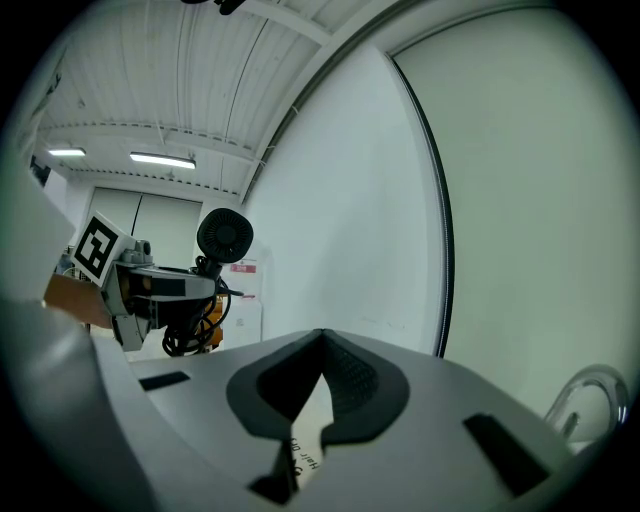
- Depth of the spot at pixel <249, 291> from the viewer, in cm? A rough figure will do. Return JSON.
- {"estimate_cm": 109}
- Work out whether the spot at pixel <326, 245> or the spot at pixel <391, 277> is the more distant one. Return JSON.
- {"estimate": "spot at pixel <326, 245>"}
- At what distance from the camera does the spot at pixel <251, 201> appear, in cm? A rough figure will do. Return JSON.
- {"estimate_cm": 256}
